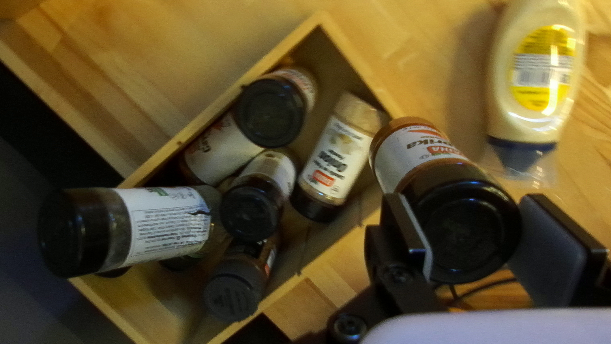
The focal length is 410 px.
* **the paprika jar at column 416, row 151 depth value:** 0.190 metres
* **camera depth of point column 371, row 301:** 0.111 metres
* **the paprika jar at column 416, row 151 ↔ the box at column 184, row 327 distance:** 0.281 metres
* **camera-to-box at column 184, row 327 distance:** 0.365 metres
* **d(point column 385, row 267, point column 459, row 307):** 0.311 metres
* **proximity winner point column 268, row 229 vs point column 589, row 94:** point column 268, row 229
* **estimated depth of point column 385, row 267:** 0.116 metres
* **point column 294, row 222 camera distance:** 0.401 metres
